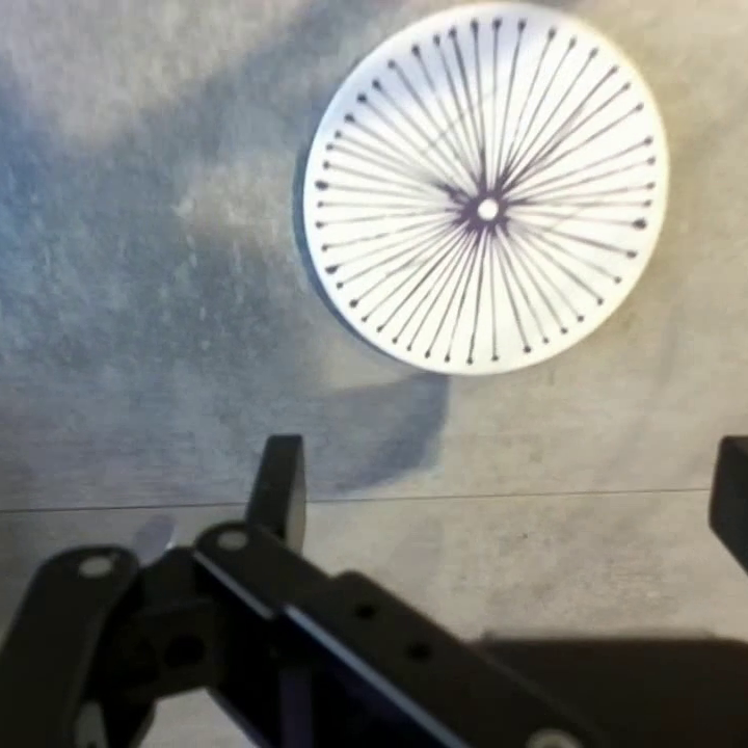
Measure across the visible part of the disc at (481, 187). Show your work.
Real size ~ 10.4 cm
Endpoints: (302, 179), (665, 197)
Size in pixels = sqrt((665 - 302)**2 + (197 - 179)**2) = 363 px
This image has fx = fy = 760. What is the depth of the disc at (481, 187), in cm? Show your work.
Distance = focal length * real size / size in pixels = 760 * 10.4 / 363 = 21.8 cm
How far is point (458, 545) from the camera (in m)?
0.277
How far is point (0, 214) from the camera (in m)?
0.221
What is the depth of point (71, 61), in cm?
20.4
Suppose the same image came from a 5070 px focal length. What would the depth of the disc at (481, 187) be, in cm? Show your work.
Distance = focal length * real size / size in pixels = 5070 * 10.4 / 363 = 145.3 cm
